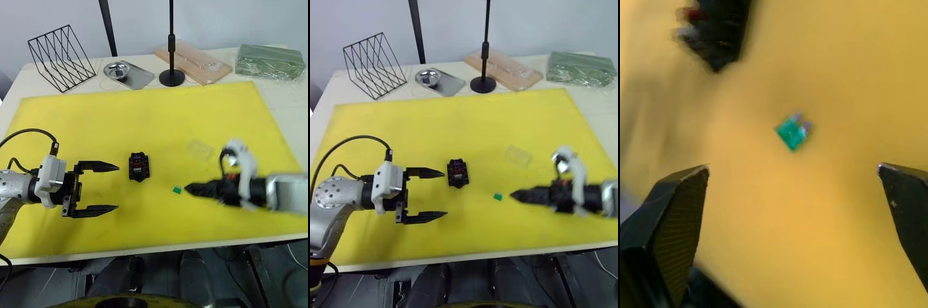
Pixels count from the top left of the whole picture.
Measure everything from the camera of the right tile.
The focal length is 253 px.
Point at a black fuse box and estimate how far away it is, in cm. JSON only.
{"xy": [716, 31], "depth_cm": 16.8}
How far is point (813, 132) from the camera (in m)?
0.122
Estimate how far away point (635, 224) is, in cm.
6.0
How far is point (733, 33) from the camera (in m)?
0.171
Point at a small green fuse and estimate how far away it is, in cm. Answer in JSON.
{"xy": [792, 133], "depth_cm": 12.7}
